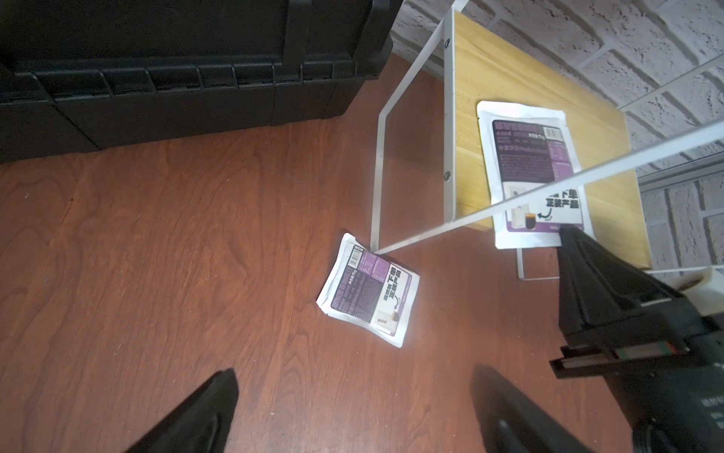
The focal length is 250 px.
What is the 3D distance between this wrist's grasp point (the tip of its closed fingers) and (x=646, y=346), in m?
0.215

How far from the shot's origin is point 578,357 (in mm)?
210

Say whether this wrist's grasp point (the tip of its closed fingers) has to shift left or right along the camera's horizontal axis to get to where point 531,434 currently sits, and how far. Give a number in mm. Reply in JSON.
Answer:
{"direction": "right", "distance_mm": 45}

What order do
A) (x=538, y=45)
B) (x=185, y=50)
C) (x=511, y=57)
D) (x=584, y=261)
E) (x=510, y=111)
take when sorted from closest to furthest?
(x=185, y=50) → (x=584, y=261) → (x=510, y=111) → (x=511, y=57) → (x=538, y=45)

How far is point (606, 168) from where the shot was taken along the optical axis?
0.112m

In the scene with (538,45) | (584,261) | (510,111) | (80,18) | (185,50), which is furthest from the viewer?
(538,45)

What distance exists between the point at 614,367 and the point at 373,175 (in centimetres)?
29.8

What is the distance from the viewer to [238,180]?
11.74 inches

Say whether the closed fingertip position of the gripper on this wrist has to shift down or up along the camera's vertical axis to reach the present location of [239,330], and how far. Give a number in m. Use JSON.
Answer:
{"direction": "down", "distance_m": 0.047}

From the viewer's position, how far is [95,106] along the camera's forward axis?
0.619ft

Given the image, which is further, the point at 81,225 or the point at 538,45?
the point at 538,45

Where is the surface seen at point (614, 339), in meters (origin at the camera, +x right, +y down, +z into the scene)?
(0.191, 0.074, 0.187)

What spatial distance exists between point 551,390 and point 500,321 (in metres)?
0.146

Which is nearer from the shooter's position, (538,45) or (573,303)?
(573,303)

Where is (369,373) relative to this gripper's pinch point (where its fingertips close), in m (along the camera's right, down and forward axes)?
(0.015, 0.112, 0.218)

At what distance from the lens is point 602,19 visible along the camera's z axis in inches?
13.98

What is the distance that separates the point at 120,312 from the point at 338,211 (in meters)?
0.241

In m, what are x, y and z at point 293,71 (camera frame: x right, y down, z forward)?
(-0.057, -0.136, 0.229)

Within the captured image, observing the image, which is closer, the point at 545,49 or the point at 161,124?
the point at 161,124

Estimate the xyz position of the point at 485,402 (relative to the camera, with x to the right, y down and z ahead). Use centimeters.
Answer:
(4.3, 5.4, 8.6)

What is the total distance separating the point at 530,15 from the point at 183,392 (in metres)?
0.610

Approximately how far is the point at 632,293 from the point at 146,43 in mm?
377

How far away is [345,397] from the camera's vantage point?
0.298 meters

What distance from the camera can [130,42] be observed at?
0.166m

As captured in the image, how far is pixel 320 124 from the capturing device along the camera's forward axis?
35.1 centimetres

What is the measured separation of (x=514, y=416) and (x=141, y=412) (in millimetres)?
308

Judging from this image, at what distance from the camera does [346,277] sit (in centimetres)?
31.0
